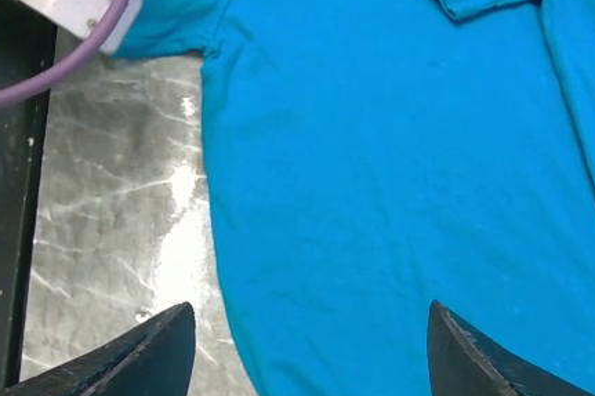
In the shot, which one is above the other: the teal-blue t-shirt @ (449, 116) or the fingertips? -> The teal-blue t-shirt @ (449, 116) appears above the fingertips in the shot.
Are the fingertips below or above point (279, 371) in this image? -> The fingertips appear above point (279, 371) in the image.
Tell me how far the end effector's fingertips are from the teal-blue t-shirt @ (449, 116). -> I'd put it at 27.1 cm.
